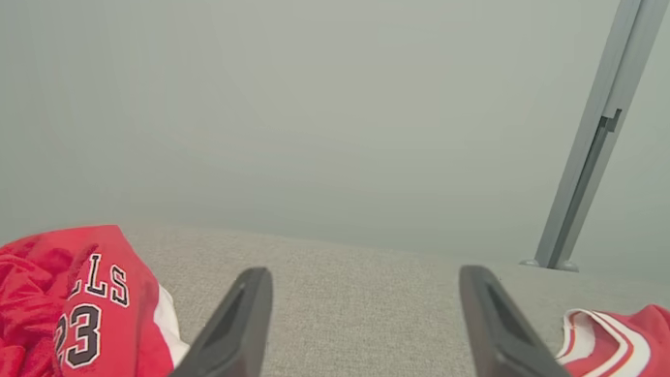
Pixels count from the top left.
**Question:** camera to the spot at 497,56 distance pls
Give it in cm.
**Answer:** 66.9 centimeters

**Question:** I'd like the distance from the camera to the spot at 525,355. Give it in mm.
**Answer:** 72 millimeters

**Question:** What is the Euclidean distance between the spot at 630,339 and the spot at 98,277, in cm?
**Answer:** 31.6 centimeters

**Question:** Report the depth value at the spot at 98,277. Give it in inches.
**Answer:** 9.6 inches

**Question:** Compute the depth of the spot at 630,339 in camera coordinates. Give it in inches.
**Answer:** 11.1 inches

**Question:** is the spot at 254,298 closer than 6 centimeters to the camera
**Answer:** No

